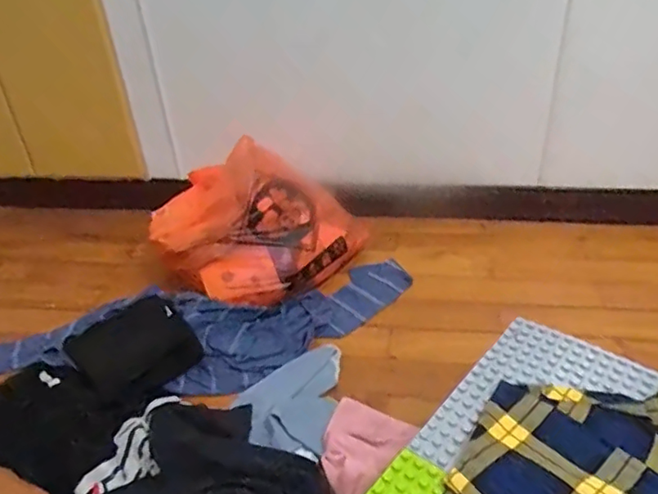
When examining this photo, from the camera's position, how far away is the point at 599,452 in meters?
0.55

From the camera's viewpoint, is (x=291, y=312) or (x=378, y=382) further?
(x=291, y=312)

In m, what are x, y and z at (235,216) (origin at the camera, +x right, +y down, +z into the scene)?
(-0.182, -0.060, 1.117)

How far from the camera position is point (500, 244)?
1.36 m

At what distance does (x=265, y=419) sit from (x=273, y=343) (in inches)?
8.53

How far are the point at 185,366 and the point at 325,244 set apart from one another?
36.3 cm

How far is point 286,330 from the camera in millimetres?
1142

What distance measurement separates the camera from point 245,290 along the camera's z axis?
114.8 cm

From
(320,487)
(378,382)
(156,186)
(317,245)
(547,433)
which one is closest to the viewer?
(547,433)

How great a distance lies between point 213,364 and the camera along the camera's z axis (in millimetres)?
1085

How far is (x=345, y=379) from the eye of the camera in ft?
3.44

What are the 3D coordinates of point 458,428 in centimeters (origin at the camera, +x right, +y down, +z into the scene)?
(13.8, 19.3, 60.8)

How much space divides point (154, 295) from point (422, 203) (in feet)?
2.16

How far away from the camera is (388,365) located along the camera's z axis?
1088mm

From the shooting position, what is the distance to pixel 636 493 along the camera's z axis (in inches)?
19.98

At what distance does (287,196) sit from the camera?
1163 mm

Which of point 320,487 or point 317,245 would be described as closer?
point 320,487

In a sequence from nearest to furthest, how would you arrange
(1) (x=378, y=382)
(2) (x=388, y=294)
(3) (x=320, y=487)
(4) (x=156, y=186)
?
(3) (x=320, y=487) → (1) (x=378, y=382) → (2) (x=388, y=294) → (4) (x=156, y=186)

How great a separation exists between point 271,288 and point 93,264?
48.3 centimetres

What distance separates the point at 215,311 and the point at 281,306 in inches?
5.19

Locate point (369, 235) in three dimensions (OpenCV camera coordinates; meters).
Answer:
(0.096, -0.028, 1.347)

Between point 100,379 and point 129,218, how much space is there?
0.53 metres

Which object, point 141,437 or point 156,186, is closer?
point 141,437
